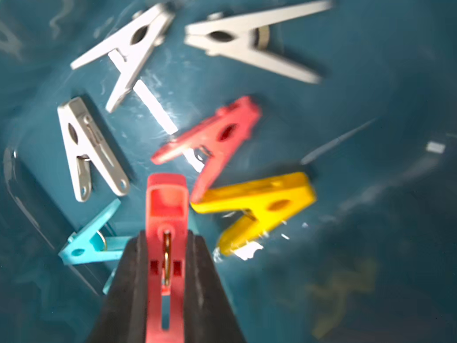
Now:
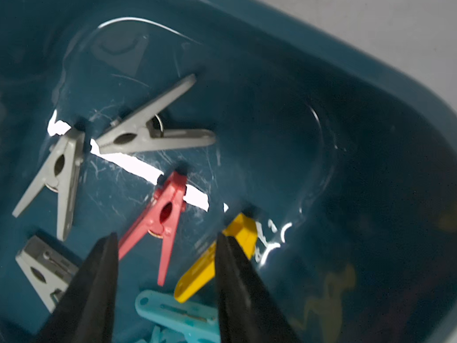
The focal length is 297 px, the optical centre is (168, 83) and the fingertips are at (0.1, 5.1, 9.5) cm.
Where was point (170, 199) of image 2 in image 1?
[236, 122]
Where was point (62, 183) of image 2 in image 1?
[134, 56]
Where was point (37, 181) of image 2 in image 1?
[108, 42]
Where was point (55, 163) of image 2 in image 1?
[135, 32]
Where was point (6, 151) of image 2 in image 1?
out of view
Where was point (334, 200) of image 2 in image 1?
[408, 198]
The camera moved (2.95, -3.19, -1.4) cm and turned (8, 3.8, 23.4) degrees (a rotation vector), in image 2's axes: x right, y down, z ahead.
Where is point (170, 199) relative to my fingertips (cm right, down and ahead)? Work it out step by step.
In image 1: (236, 122)
Lens distortion: small
Corrected for the turn = (236, 122) rotated by (-8, -3.8, -23.4) degrees = (236, 136)
Disparity in x = 236 − 170 = 66 px
Pixels from centre = 236 − 168 = 68 px
Depth = (focal length × move right − pixels from centre × move ahead) ÷ disparity = (297 × 2.95 − 68 × (-1.4)) ÷ 66 = (876.15 − (-95.2)) ÷ 66 = 971.35 ÷ 66 = 14.7 cm
Right of the camera ≈ 0.1 cm
Down from the camera ≈ 5.3 cm
From the fingertips = (right, down, depth) − fingertips = (0.1, 5.3, 14.7) − (0.1, 5.1, 9.5) = (0.0, 0.2, 5.2) cm
Would closing now pinch that exact spot? no
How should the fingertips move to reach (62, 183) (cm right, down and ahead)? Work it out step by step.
In image 1: (134, 56)
Lens distortion: small, but non-square pixels can throw off triangulation
Estimated depth ≈ 14.9 cm
Right of the camera ≈ -5.3 cm
Down from the camera ≈ 4.7 cm
From the fingertips = (right, down, depth) − fingertips = (-5.3, 4.7, 14.9) − (0.1, 5.1, 9.5) = (-5.4, -0.4, 5.4) cm
Would closing now pinch that exact spot? no
